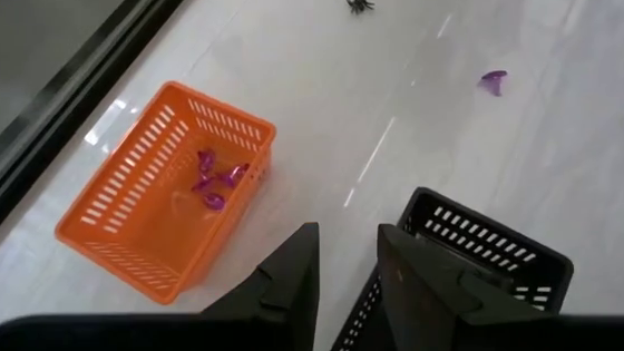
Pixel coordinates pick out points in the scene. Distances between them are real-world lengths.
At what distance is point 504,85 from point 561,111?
0.182ft

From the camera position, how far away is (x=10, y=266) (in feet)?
1.064

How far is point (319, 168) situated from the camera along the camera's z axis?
0.330m

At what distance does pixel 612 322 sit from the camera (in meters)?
0.035

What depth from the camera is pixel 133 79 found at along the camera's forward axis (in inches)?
15.34

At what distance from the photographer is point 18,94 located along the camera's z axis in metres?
1.523

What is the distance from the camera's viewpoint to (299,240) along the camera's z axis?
92 mm

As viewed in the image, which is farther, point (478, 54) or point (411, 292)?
point (478, 54)

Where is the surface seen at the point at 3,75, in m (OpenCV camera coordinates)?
(-1.340, -0.436, 1.569)

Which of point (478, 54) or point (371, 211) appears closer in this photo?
point (371, 211)

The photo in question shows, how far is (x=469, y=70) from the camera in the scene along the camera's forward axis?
1.156 ft

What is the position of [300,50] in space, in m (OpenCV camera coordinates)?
(-0.012, -0.132, 0.382)

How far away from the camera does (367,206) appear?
0.313m

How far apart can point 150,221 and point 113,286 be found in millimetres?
62

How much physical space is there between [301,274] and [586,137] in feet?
1.153

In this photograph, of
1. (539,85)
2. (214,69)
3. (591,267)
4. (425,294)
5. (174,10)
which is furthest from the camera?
(174,10)

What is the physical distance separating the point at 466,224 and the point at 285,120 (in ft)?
0.615

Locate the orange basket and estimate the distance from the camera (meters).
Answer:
(163, 189), 0.333 meters
